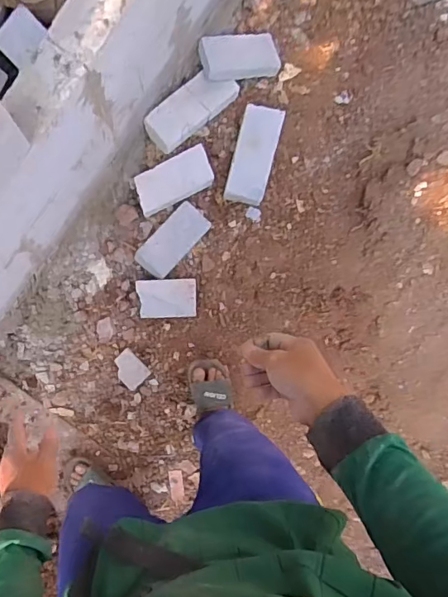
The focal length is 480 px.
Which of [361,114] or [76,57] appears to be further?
[361,114]

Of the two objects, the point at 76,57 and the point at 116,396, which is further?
the point at 116,396

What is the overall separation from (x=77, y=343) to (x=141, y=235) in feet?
1.177

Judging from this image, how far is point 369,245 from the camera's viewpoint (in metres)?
1.309

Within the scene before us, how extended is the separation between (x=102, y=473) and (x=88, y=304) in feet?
1.633

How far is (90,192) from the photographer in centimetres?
127.5

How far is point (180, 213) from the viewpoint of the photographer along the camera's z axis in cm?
136.9

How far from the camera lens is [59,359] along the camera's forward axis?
52.73 inches

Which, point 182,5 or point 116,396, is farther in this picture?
point 116,396

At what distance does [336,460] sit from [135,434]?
961 mm

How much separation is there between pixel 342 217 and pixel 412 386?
0.459 m

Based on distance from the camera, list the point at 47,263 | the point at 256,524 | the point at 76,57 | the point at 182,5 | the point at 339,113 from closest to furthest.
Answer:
the point at 256,524
the point at 76,57
the point at 182,5
the point at 47,263
the point at 339,113

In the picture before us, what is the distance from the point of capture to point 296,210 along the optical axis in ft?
4.609

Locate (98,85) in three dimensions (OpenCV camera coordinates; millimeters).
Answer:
(-256, -408, 983)

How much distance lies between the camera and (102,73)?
0.971m

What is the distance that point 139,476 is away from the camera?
1.332 meters

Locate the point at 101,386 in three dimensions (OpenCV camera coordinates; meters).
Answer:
(-0.366, 0.264, 1.349)

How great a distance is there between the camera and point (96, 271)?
1.363 meters

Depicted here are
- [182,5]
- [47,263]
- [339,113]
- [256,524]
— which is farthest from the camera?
[339,113]

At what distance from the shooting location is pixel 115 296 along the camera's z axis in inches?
53.66

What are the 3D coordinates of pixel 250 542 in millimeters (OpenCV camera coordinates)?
(24, 237, 447)

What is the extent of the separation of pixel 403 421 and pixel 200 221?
742 mm

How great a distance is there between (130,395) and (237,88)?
87.5 cm
